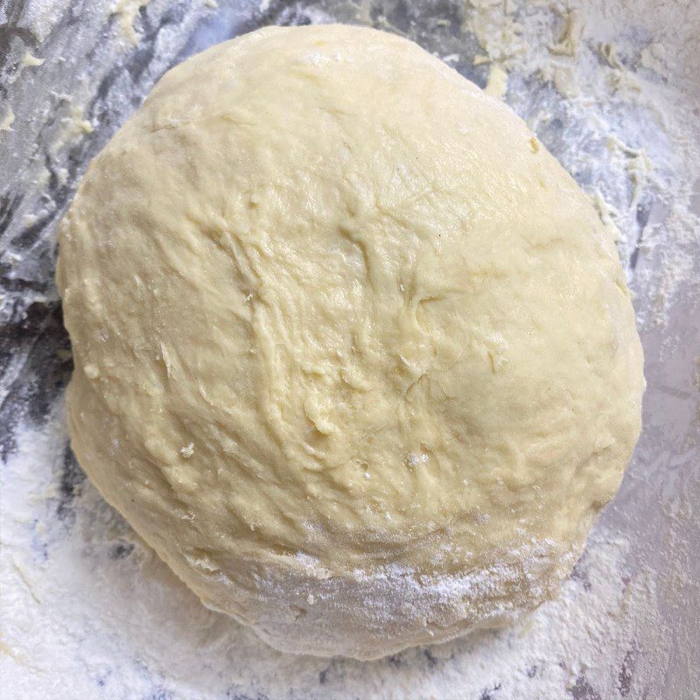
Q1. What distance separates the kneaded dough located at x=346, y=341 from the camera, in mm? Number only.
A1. 318

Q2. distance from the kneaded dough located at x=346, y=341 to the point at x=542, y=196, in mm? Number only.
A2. 88

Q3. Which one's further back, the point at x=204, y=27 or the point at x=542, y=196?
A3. point at x=204, y=27

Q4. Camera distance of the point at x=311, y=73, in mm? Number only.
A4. 331

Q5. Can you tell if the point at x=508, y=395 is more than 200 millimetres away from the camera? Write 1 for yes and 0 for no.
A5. 1

